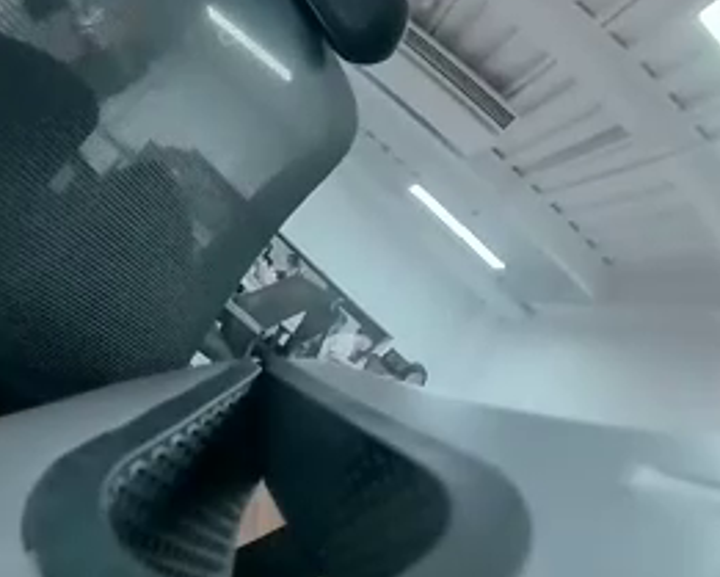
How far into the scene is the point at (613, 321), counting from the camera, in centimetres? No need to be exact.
Somewhere near 344 centimetres.

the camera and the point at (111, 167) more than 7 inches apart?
yep

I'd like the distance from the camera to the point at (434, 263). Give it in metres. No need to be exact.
That's 4.55 metres.

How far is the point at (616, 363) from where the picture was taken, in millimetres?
Somewhere near 3288 millimetres.

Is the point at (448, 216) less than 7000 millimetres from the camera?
yep

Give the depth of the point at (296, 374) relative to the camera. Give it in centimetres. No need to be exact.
Maybe 11 centimetres.

